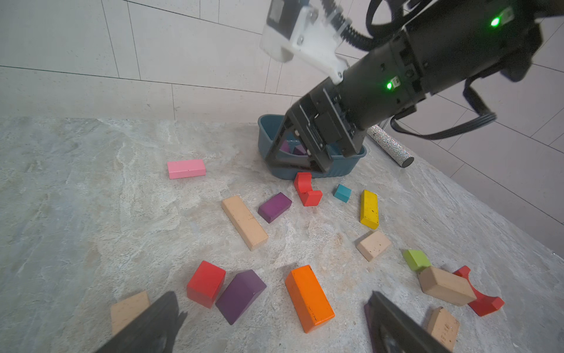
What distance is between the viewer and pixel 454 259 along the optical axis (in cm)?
36.3

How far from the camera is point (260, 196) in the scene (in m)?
0.354

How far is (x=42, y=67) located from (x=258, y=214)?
455 millimetres

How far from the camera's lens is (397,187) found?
49.7 cm

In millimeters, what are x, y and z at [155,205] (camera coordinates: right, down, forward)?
(-178, 34, 291)

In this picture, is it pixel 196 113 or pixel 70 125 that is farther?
pixel 196 113

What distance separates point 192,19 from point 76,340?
491 mm

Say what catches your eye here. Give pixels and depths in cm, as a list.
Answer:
- green block (416, 260): 31.6 cm
- purple brick (239, 294): 21.2 cm
- yellow block (369, 209): 37.9 cm
- orange block (307, 297): 22.4 cm

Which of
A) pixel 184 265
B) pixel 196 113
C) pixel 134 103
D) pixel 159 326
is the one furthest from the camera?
pixel 196 113

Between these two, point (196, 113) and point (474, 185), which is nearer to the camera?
point (196, 113)

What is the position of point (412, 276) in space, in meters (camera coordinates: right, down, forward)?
(0.214, 0.141, 0.309)

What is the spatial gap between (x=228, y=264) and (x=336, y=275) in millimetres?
150

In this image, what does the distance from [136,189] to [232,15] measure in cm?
38.2

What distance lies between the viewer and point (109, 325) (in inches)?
7.34

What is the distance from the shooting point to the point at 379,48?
17.3 cm

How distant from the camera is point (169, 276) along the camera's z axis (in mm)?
228

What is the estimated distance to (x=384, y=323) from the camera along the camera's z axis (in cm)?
7.9

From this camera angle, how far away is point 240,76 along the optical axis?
49.8 cm
